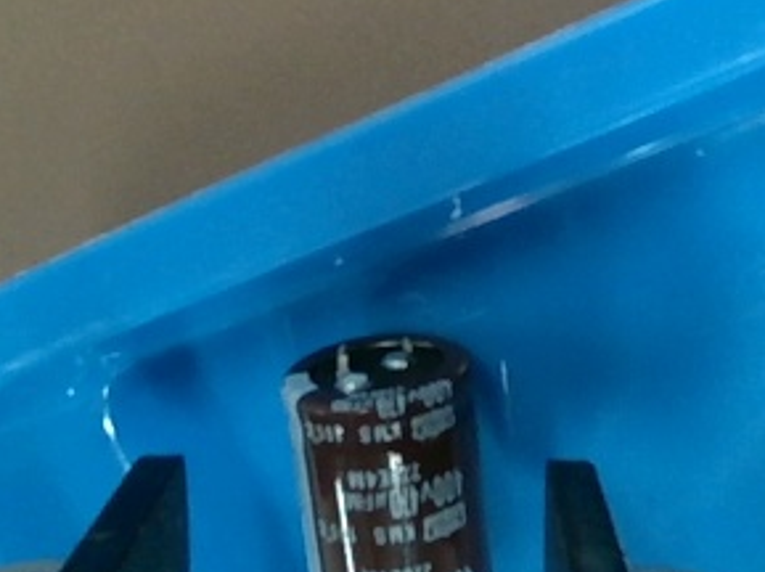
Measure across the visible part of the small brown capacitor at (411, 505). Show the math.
True size ~ 2.7 cm
Opposite edges: (306, 515), (482, 499)
Apparent size = sqrt((482 - 306)**2 + (515 - 499)**2) = 177 px
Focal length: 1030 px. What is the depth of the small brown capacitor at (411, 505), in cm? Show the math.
Depth = focal length * true size / apparent size = 1030 * 2.7 / 177 = 15.7 cm
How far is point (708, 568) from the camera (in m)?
0.17
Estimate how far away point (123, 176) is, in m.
0.18
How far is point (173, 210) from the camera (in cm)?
14.5
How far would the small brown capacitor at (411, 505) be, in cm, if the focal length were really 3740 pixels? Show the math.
Depth = focal length * true size / apparent size = 3740 * 2.7 / 177 = 57.1 cm
